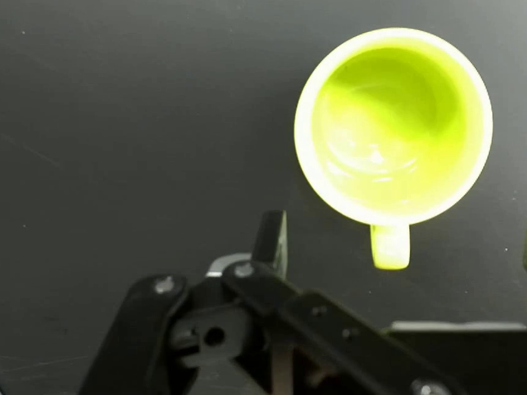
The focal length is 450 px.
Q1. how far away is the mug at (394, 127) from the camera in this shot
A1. 11.3 in.

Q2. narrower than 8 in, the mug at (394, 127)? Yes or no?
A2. Yes.

